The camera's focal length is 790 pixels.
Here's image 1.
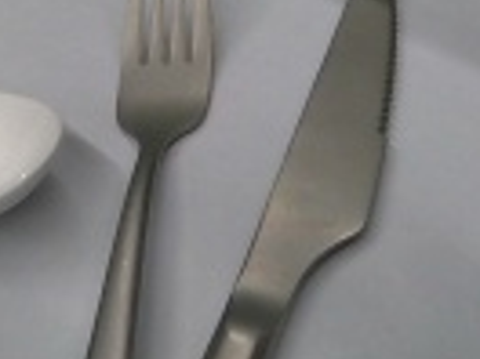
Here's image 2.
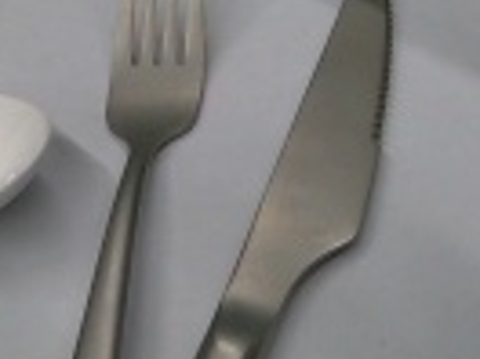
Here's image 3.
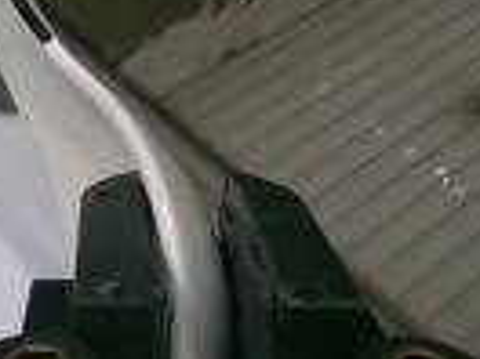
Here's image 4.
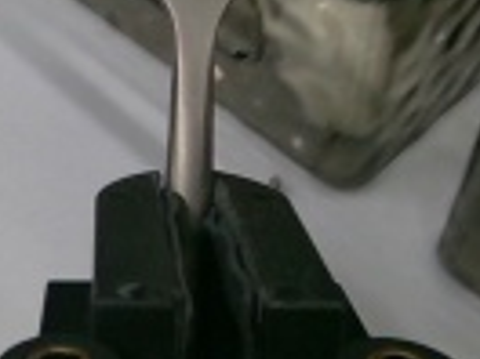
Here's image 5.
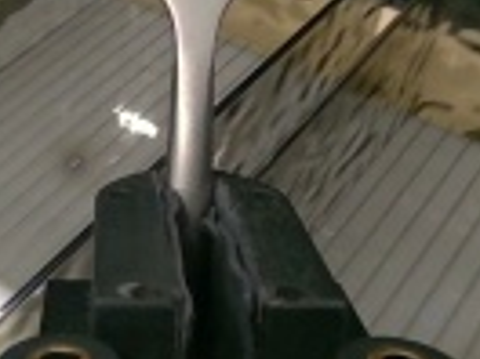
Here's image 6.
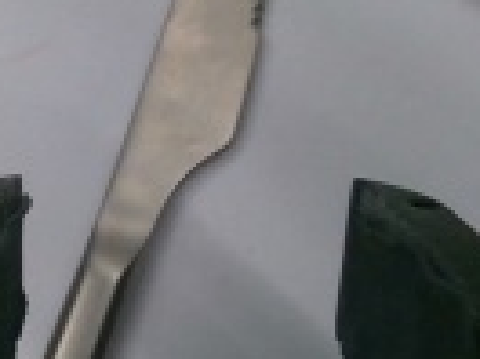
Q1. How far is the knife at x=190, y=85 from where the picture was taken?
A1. 16.4 centimeters

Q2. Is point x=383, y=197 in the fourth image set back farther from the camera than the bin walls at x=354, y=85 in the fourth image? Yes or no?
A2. yes

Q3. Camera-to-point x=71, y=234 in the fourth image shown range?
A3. 22.9 centimeters

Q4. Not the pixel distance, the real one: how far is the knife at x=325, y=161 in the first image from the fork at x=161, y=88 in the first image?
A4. 4.7 centimeters

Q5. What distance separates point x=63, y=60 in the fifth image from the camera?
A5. 38.4 centimeters

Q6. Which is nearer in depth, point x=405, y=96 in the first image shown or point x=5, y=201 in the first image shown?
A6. point x=5, y=201 in the first image shown

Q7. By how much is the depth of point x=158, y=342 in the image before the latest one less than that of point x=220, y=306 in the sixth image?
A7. 8.1 centimeters

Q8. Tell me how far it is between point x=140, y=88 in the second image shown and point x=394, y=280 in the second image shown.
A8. 7.8 centimeters

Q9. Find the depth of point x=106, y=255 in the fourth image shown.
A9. 7.8 centimeters

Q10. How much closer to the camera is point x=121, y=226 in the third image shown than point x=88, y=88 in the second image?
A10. 11.2 centimeters

